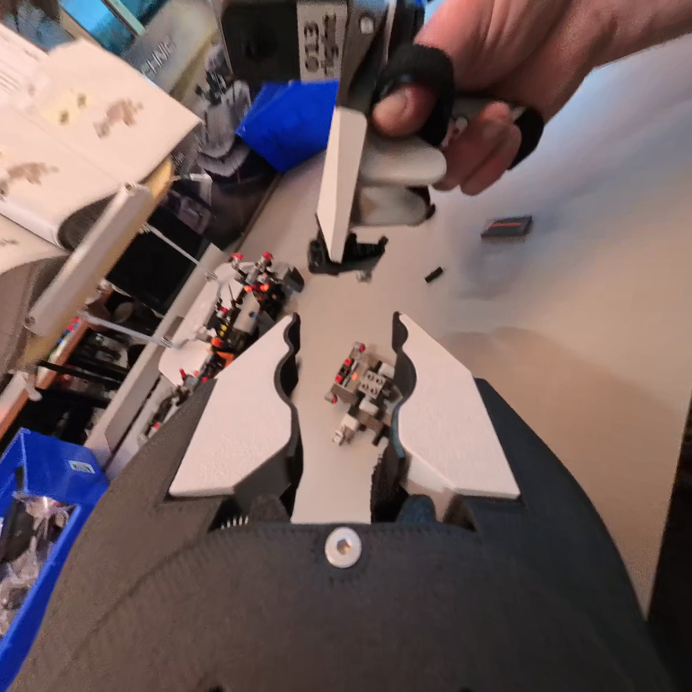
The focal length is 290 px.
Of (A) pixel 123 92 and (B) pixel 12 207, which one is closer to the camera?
(B) pixel 12 207

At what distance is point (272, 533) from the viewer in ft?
0.167

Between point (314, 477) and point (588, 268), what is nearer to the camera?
point (588, 268)

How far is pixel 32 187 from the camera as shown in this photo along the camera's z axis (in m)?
0.325

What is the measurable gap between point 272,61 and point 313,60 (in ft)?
0.087

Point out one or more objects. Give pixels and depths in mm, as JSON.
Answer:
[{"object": "table", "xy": [561, 299], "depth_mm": 181}, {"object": "small grey lego assembly", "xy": [361, 389], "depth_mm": 212}, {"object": "long lego build", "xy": [239, 322], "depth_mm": 318}, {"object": "open booklet", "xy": [75, 123], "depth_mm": 359}]

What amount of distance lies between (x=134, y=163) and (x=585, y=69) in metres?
0.447

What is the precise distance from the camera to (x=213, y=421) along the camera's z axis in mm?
78

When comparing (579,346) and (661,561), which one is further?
(579,346)

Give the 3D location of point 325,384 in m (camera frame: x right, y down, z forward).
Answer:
(-0.018, 0.035, 0.268)

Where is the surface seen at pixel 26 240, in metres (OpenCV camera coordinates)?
(-0.353, -0.116, 0.321)

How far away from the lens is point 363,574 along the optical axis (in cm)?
4.6

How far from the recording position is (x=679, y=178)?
172 mm

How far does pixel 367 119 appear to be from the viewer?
13.6cm

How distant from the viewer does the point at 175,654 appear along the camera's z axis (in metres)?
0.039

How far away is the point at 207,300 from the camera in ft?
1.701

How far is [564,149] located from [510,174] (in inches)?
1.47

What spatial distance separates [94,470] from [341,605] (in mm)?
596
